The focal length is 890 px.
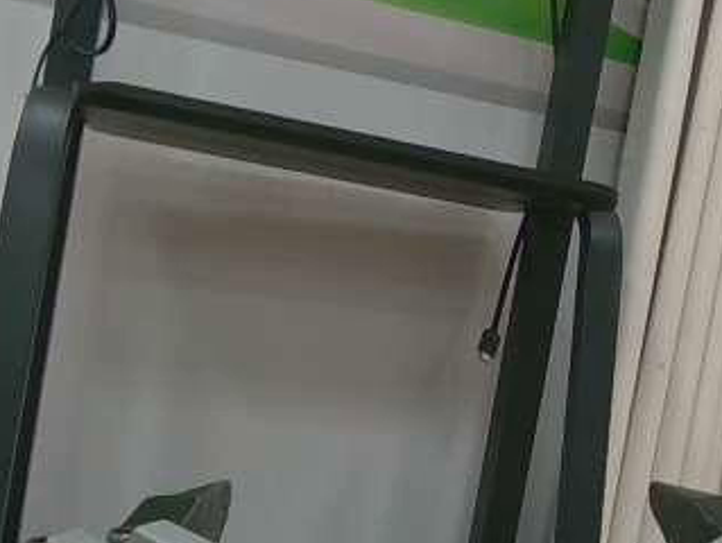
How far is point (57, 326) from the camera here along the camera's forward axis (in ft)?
3.215

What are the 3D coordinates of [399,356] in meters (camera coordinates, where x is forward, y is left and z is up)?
(1.057, -0.047, -0.102)

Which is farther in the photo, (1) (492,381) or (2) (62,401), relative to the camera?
(1) (492,381)

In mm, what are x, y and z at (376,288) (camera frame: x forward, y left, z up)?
(1045, -19, -21)

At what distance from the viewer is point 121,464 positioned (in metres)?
1.002

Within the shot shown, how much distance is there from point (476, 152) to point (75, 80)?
0.463 metres

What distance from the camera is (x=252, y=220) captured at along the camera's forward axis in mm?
1011

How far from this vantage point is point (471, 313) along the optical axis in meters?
1.071

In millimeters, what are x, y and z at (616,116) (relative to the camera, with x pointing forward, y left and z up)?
(1086, -316, 191)

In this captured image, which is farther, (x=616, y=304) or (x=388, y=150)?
(x=616, y=304)

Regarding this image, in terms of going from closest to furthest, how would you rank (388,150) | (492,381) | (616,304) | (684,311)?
(388,150) < (616,304) < (684,311) < (492,381)

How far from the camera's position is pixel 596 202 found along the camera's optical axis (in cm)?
80.7

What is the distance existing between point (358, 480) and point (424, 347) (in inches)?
7.03

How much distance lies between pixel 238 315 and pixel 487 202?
0.309 meters

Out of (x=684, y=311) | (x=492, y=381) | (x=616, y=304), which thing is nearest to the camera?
(x=616, y=304)

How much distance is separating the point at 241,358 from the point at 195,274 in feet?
0.356

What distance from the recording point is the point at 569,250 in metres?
1.035

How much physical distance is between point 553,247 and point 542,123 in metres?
0.191

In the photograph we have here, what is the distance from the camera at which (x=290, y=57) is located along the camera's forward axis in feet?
3.311

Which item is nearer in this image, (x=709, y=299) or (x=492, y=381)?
(x=709, y=299)

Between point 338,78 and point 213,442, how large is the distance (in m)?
0.442

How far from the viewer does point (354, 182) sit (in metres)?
0.945

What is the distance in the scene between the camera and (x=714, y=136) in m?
0.963
